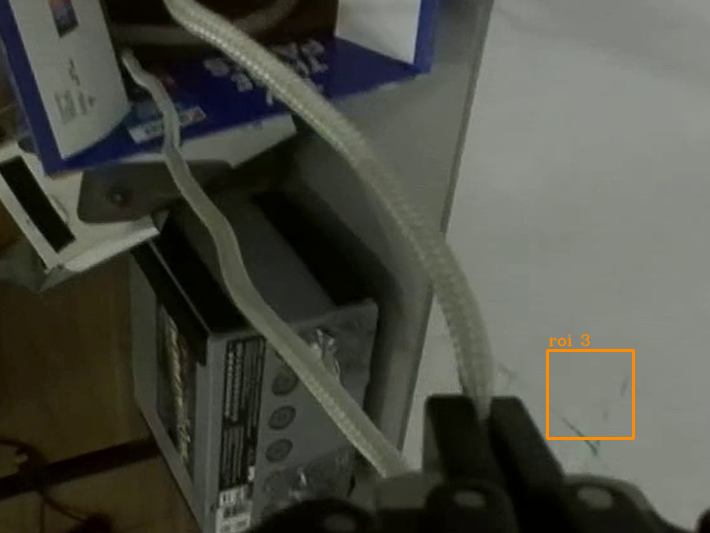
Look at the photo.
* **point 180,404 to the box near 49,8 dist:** 15 in
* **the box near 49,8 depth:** 19 in
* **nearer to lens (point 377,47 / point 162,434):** Point 377,47
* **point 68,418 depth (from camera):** 36 in
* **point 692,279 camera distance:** 19 in
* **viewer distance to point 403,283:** 29 in
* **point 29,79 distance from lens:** 19 in
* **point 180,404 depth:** 30 in
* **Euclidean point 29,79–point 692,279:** 14 in
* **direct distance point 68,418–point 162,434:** 5 in
